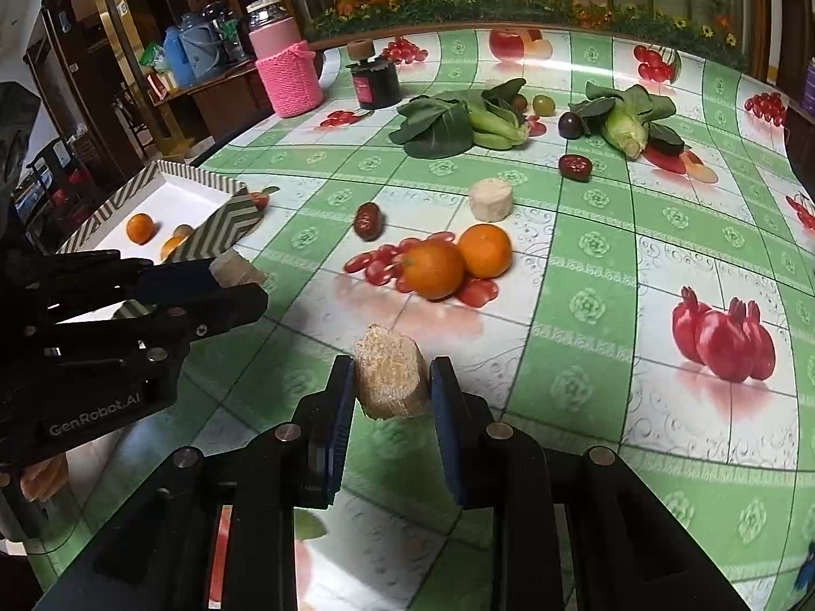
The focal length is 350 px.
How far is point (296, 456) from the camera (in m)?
0.072
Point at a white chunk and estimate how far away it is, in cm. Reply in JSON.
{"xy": [488, 195], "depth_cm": 20.9}
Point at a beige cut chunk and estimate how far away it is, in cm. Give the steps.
Position in the image: (392, 368)
Opposite edges: (389, 330), (394, 416)
Size in pixels = sqrt((394 - 389)^2 + (416 - 330)^2) = 86 px
Physical size: about 3.0 cm
Distance = focal length * physical size / size in pixels = 350 * 3.0 / 86 = 12.2 cm
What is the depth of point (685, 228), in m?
0.180
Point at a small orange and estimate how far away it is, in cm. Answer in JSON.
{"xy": [141, 228], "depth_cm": 28.0}
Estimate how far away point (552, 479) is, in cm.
6.1
